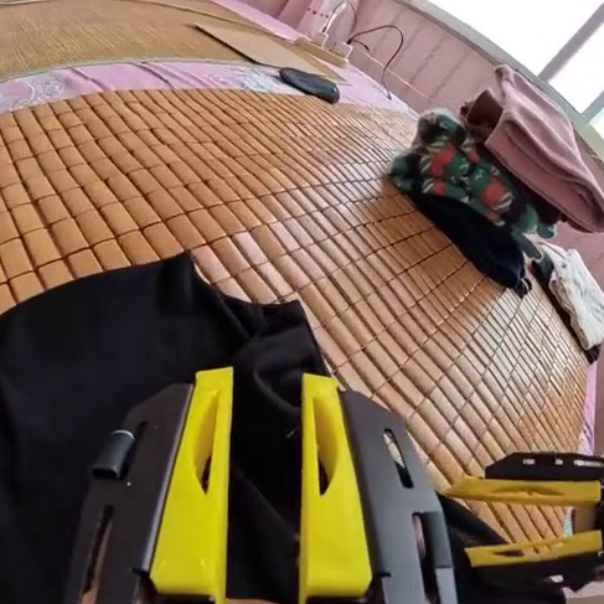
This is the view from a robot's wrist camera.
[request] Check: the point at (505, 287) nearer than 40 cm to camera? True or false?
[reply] False.
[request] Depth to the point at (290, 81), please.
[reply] Approximately 72 cm.
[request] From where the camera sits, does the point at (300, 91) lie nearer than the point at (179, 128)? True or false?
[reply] False.
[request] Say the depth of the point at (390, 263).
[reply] Approximately 43 cm.
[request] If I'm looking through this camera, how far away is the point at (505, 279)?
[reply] Approximately 57 cm.
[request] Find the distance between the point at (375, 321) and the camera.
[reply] Approximately 36 cm.
